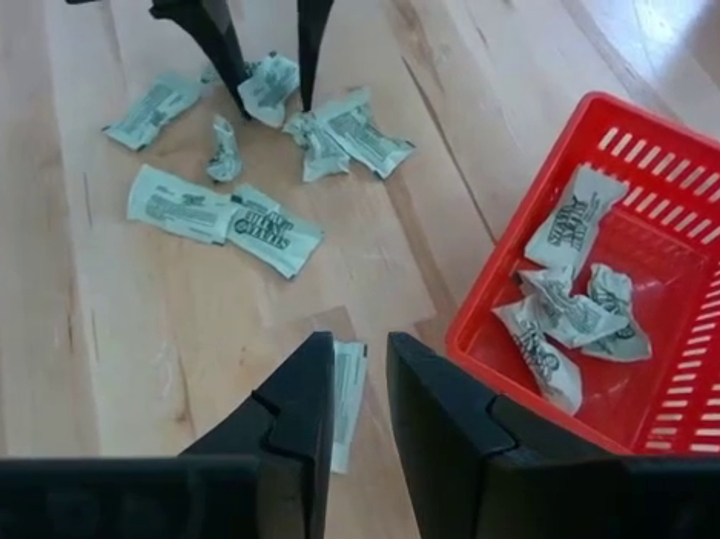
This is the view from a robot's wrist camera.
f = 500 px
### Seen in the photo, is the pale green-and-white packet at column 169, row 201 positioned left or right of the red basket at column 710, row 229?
left

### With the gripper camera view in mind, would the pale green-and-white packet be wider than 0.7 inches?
yep

